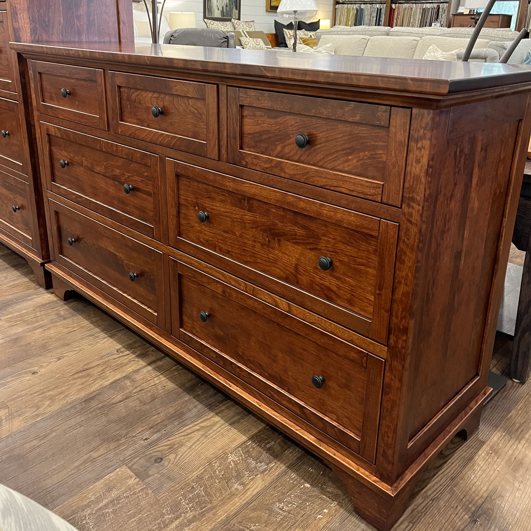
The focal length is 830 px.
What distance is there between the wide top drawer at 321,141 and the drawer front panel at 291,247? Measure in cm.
28
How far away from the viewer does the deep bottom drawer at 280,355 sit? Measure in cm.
218
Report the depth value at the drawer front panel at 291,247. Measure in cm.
209
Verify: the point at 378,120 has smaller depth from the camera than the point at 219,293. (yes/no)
yes
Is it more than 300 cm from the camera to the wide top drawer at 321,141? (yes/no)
no
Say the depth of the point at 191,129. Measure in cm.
219
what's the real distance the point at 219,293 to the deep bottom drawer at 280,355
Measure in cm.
24
